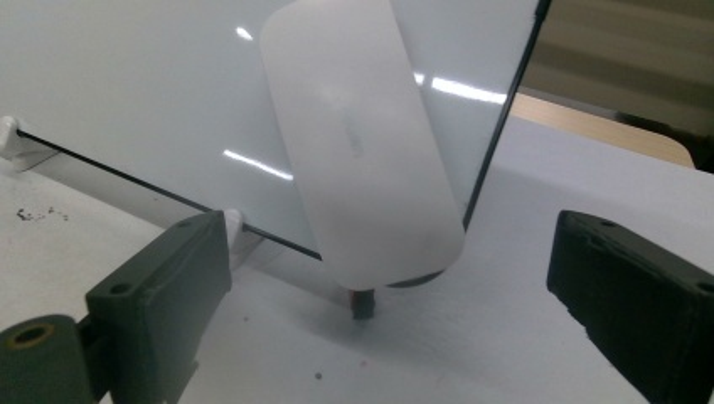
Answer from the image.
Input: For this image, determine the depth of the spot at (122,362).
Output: 6.0 cm
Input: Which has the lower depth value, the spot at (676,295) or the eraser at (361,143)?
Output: The spot at (676,295)
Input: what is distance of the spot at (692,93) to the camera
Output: 123.3 cm
